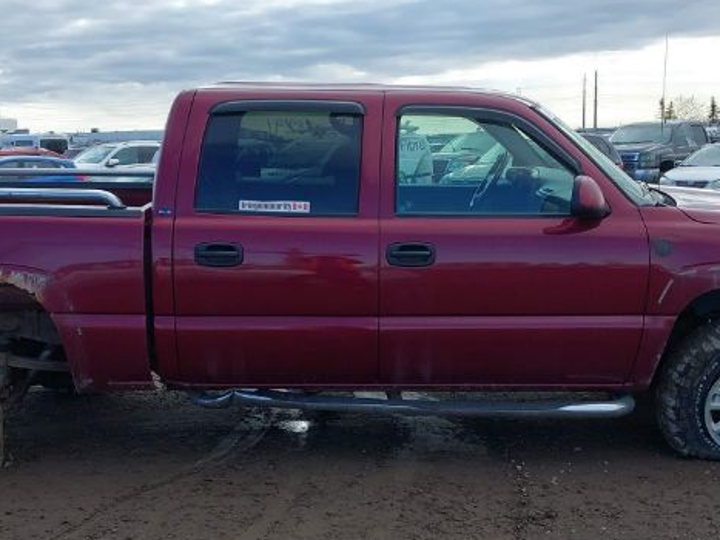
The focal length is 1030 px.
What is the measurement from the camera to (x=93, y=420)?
637 centimetres

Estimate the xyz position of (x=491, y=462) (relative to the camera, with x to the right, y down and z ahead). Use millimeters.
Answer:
(702, 1031, 5548)

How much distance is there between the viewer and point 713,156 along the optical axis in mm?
20563

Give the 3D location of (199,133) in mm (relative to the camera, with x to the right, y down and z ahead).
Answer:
(-806, -684, 5199)

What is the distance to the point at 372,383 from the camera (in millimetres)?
5277

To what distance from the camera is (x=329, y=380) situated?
525 centimetres

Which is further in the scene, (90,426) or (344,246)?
(90,426)

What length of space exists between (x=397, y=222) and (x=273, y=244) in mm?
614

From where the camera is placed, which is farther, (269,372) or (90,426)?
(90,426)

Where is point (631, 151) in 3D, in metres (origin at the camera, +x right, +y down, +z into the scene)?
(6.68, -2.90, 25.85)

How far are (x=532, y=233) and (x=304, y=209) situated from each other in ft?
3.72

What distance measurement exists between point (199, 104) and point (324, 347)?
1388 millimetres

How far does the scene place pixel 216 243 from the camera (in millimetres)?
5023

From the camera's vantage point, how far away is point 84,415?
6.48 meters

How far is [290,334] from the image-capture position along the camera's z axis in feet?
16.7

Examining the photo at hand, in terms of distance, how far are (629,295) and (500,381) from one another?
775 millimetres

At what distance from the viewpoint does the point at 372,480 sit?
5.24 metres

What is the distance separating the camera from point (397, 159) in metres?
5.20

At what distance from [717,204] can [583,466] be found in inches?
64.3

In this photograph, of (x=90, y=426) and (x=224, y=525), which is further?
(x=90, y=426)

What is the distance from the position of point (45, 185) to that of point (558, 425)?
12.0 ft
